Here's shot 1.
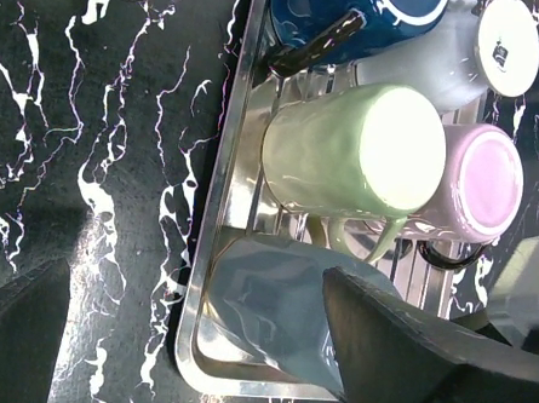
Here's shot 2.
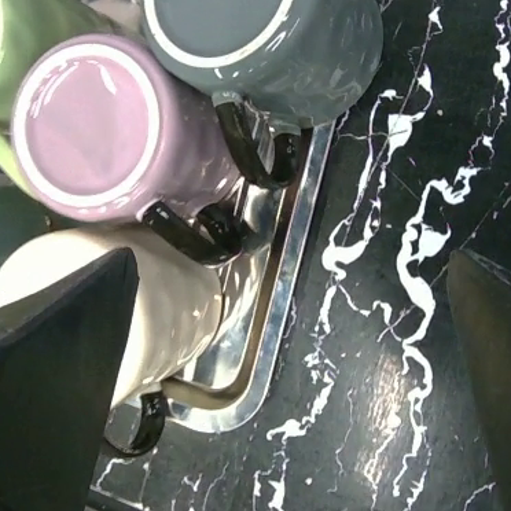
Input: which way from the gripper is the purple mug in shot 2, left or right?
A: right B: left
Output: B
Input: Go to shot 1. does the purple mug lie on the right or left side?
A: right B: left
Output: A
